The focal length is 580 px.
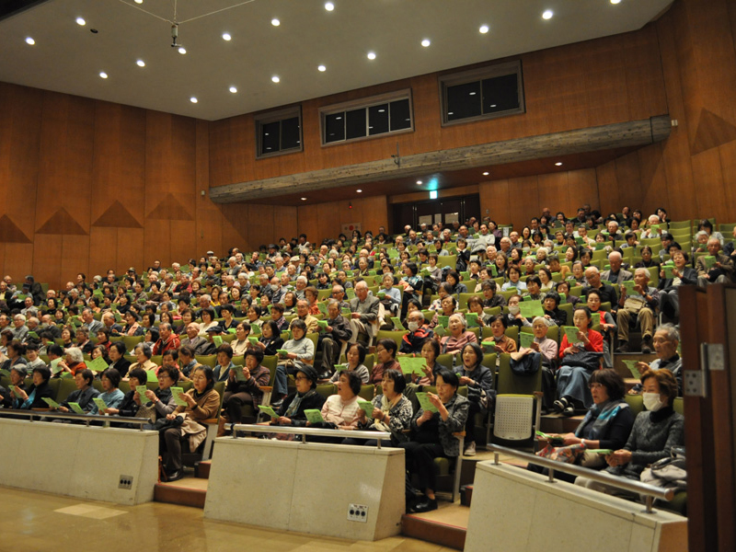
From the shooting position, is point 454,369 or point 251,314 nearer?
point 454,369

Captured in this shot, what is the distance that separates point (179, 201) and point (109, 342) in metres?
6.91

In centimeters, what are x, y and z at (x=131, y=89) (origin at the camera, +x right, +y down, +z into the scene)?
(-468, -368, 1146)

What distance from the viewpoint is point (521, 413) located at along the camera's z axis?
11.1 ft

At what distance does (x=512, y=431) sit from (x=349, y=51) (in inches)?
325

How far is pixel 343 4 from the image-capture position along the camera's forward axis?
8.67m

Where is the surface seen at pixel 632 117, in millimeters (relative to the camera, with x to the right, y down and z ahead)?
(4354, -2612, 9474)

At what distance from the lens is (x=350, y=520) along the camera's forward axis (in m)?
2.86

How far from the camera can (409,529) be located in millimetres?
2858

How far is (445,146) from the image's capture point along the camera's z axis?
10.8 m

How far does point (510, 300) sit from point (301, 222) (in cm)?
940

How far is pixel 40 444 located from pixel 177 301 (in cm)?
414

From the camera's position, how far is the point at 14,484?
4.29m

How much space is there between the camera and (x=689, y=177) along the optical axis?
29.2 feet

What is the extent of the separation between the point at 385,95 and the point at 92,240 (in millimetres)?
6645

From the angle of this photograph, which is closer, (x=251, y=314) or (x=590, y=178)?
(x=251, y=314)

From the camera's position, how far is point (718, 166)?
8.39 m

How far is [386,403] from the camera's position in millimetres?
3425

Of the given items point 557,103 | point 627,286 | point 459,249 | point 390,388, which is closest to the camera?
point 390,388

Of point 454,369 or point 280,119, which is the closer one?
point 454,369

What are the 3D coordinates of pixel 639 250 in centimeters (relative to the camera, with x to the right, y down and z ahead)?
(309, -29, 655)

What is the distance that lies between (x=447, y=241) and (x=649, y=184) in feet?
11.9

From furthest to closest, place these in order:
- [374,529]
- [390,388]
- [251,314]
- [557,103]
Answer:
[557,103], [251,314], [390,388], [374,529]
